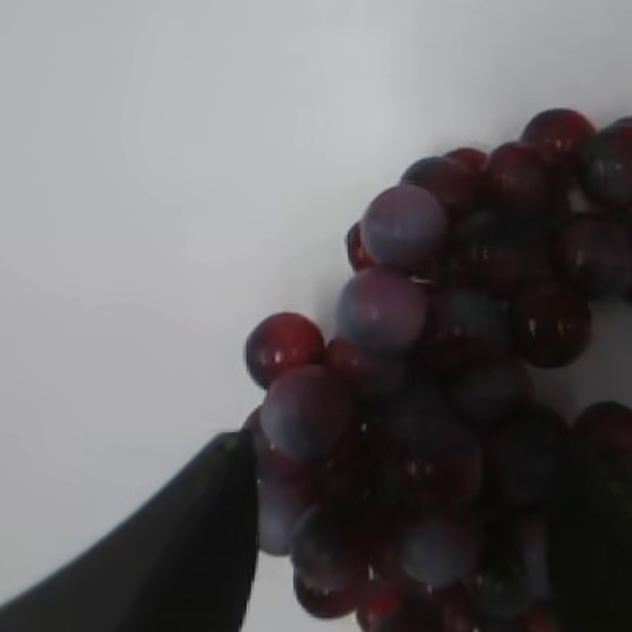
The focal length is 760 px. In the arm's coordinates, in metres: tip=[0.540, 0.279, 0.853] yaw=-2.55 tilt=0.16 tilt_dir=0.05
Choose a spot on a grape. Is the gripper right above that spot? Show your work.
Grape: at (476, 403)
Spot straight below the gripper: (423, 394)
Error right in the image ~ 0.011 m
Error up in the image ~ 0.001 m
Image right, in the arm's axes = (cos(yaw), sin(yaw)) = (cos(-2.55), sin(-2.55)) = (-0.830, -0.558)
Image up, in the arm's axes = (-sin(yaw), cos(yaw)) = (0.558, -0.830)
Move = error right * image right + error up * image up = 0.011 * (-0.830, -0.558) + 0.001 * (0.558, -0.830) = (-0.009, -0.007) m
Goal = tip + move = (0.540, 0.279) + (-0.009, -0.007) = (0.531, 0.272) m
Distance to move = sqrt((-0.009)**2 + (-0.007)**2) = 0.011 m
Lined up (within 0.02 m)? 0.011 < 0.02, so yes
